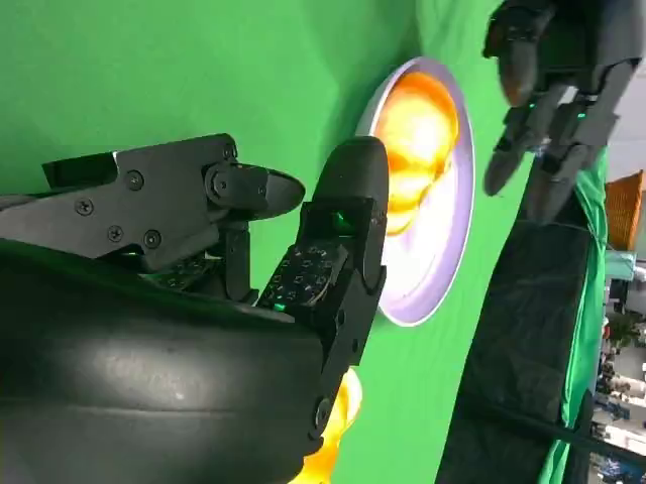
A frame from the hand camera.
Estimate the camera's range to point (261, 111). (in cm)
Measured from the camera, point (261, 111) is 16.9 cm away.
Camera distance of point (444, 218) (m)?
From the viewpoint of this photo, point (444, 218) is 0.300 m away.
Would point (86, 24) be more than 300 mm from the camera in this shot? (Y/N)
N.
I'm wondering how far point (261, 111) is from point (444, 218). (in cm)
Taking depth into account, point (444, 218) and point (261, 111) are 18.0 cm apart.
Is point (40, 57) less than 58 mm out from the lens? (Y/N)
N.
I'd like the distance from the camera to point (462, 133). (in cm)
Along the camera's viewing axis, point (462, 133) is 28.6 cm out.
